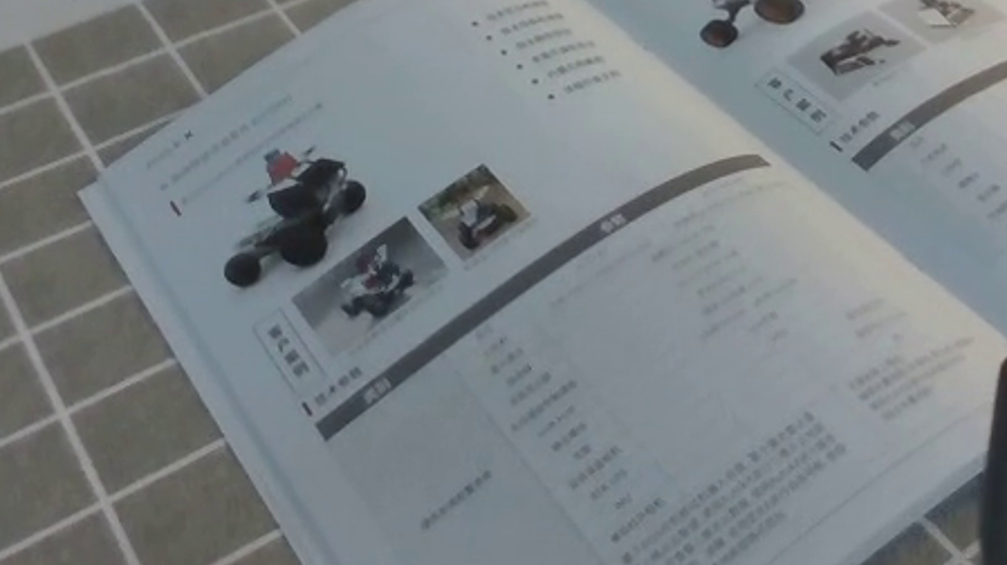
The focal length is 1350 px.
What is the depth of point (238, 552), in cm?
40.7
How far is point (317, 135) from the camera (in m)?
0.506
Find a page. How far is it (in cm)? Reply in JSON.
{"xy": [586, 373], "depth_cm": 42.1}
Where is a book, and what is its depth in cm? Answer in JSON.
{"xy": [593, 288], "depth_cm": 44.3}
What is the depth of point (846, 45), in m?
0.551
